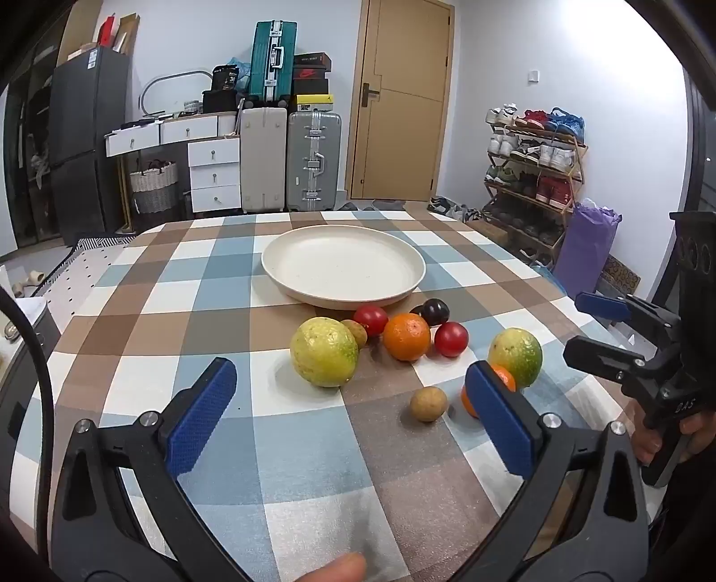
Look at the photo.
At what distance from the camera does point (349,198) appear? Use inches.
Roughly 114.0in.
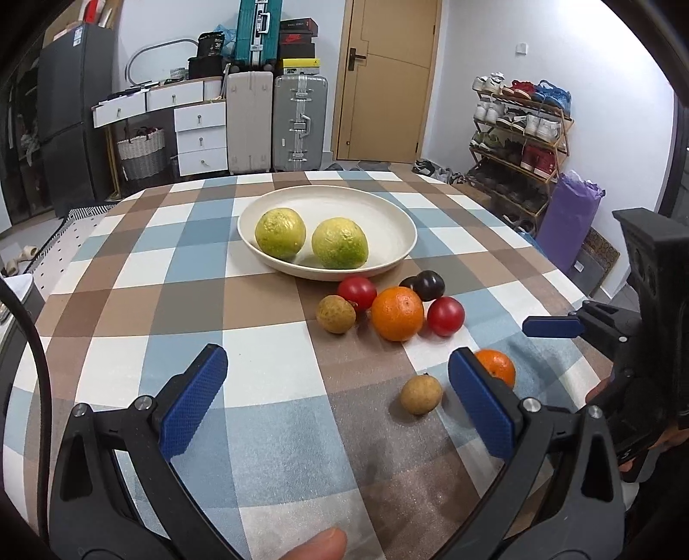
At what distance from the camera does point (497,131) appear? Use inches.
Roughly 63.3in.
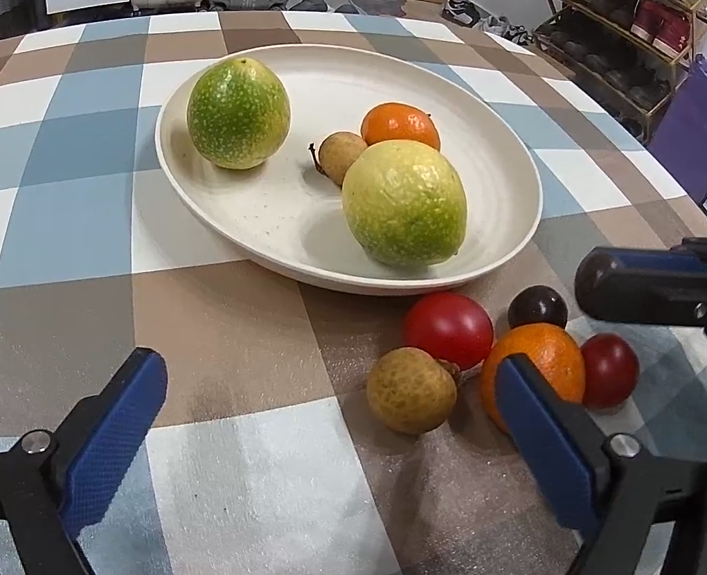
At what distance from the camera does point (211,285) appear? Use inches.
Roughly 7.0in.
